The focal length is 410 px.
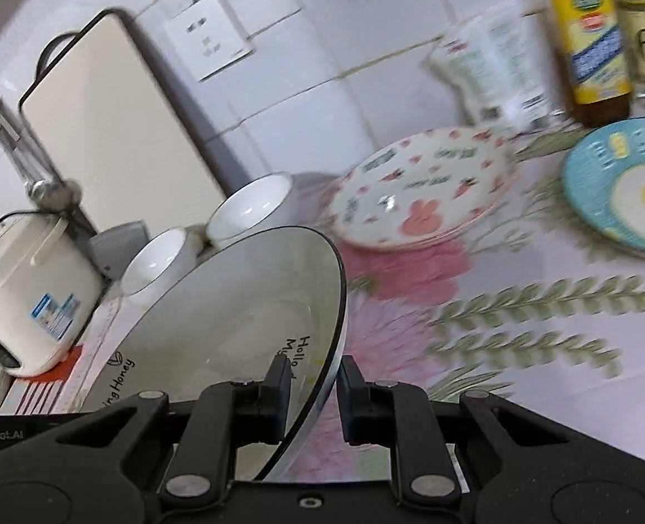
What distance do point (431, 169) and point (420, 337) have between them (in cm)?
22.1

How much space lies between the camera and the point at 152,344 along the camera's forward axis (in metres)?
0.235

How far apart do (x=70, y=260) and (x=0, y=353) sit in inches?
7.98

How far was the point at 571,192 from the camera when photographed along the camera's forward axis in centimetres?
29.3

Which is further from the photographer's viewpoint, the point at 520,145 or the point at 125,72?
the point at 125,72

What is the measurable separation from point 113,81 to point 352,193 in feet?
1.151

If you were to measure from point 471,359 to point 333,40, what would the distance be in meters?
0.373

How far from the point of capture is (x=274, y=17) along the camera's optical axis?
16.50 inches

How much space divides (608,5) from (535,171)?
0.208 meters

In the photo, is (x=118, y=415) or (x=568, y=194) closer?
(x=118, y=415)

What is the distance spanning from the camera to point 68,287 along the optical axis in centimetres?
58.7

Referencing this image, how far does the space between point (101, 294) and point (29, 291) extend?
0.517ft

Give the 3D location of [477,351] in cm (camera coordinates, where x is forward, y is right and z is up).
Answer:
(27.2, 10.9, -6.2)

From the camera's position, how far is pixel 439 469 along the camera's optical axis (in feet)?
0.200

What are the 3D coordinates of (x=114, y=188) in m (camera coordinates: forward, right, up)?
(0.571, -0.317, 0.114)

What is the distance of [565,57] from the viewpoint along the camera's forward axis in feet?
1.142

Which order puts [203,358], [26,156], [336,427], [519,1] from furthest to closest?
[26,156]
[519,1]
[336,427]
[203,358]

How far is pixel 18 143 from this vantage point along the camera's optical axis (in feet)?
1.825

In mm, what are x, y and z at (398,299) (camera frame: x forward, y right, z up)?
(345, 64, -31)

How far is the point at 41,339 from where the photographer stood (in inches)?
20.93

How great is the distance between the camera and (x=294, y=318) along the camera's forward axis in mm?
196

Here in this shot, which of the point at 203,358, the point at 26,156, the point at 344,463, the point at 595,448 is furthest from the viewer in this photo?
the point at 26,156

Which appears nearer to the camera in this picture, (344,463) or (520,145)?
(344,463)
